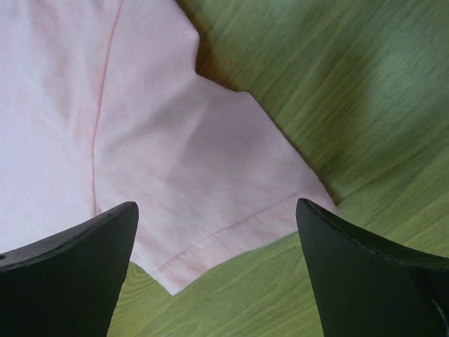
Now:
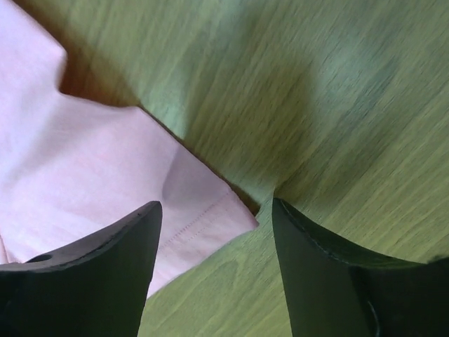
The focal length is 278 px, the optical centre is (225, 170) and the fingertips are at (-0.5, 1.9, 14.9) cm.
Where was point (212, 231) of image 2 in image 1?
[290, 216]
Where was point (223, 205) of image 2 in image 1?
[307, 193]
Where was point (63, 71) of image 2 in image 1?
[195, 54]
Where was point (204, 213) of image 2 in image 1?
[287, 198]
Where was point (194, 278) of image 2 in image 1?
[260, 256]
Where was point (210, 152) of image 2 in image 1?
[307, 143]
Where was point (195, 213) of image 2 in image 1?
[278, 197]
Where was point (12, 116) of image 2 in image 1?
[133, 88]
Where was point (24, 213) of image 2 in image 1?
[118, 175]
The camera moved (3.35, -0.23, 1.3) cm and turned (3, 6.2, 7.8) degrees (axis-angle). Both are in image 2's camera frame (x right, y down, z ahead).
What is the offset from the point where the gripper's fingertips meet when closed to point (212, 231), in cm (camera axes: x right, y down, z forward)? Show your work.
Same point in image 1: (290, 216)
Lens distortion: small
Without the rotation = (290, 216) rotated by (-3, -6.2, -7.8) degrees = (266, 223)
Shift in x = 266 - 212 = 54 px
Pixels from centre = 266 - 225 = 41 px
Depth = (focal length * move right - pixels from centre * move ahead) / shift = (278 * 3.35 - 41 * 1.3) / 54 = (931.3 - 53.3) / 54 = 878 / 54 = 16.3 cm
Right of the camera = (x - centre x) * depth / focal length = (212 - 225) * 16.3 / 278 = -0.8 cm
Down from the camera = (y - centre y) * depth / focal length = (231 - 170) * 16.3 / 278 = 3.6 cm
Offset = (right, down, depth) - fingertips = (-0.8, 3.6, 16.3) - (-0.5, 1.9, 14.9) = (-0.3, 1.7, 1.4) cm
Between the fingers? no
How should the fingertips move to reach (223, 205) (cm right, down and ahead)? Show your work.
Same point in image 1: (307, 193)
Lens distortion: small
Without the rotation = (307, 193) rotated by (-3, -6.2, -7.8) degrees = (279, 198)
Shift in x = 279 - 223 = 56 px
Pixels from centre = 279 - 225 = 54 px
Depth = (focal length * move right - pixels from centre * move ahead) / shift = (278 * 3.35 - 54 * 1.3) / 56 = (931.3 - 70.2) / 56 = 861.1 / 56 = 15.4 cm
Right of the camera = (x - centre x) * depth / focal length = (223 - 225) * 15.4 / 278 = -0.1 cm
Down from the camera = (y - centre y) * depth / focal length = (205 - 170) * 15.4 / 278 = 1.9 cm
Offset = (right, down, depth) - fingertips = (-0.1, 1.9, 15.4) - (-0.5, 1.9, 14.9) = (0.4, 0.0, 0.5) cm
Between the fingers? yes
